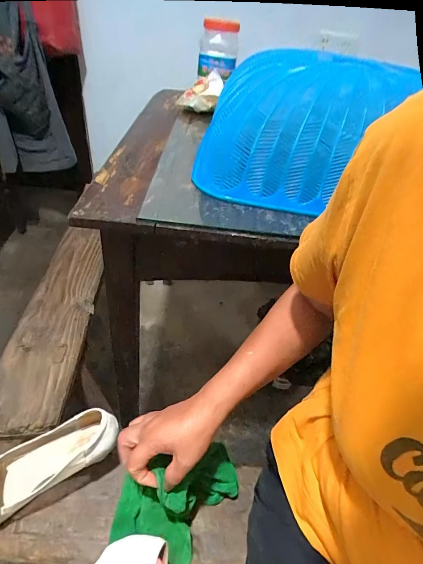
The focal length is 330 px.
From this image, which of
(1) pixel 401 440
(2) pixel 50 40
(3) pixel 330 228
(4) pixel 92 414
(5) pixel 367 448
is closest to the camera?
(1) pixel 401 440

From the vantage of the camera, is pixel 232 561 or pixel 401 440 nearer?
pixel 401 440

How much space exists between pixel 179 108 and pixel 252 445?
3.179ft

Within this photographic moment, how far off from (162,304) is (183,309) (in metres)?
0.090

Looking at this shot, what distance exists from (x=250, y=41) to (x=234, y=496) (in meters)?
0.998

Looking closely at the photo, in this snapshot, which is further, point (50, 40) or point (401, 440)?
point (50, 40)

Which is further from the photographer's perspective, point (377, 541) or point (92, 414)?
point (92, 414)

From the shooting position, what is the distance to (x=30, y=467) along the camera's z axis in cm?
48.6

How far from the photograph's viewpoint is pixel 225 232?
472 mm

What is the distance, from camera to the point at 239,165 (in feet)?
1.622

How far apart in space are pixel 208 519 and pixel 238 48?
0.989m

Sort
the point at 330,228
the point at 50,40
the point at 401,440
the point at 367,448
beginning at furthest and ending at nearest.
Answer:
1. the point at 50,40
2. the point at 330,228
3. the point at 367,448
4. the point at 401,440

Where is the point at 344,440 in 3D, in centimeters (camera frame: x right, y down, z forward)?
(10.3, 12.3, 25.8)

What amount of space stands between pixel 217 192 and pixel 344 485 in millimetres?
416

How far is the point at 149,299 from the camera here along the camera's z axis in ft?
4.331

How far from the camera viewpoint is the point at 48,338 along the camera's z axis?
65.1 cm

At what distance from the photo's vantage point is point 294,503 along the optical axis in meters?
0.357

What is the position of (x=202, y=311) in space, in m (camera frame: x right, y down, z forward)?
(-0.038, 0.124, 1.380)

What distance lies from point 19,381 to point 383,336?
0.583 m

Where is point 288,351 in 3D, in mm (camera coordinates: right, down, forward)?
(100, 91, 431)

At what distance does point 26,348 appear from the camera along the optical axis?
63.8 cm

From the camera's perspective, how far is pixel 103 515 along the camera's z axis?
465 mm

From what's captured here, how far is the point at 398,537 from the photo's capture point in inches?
9.68
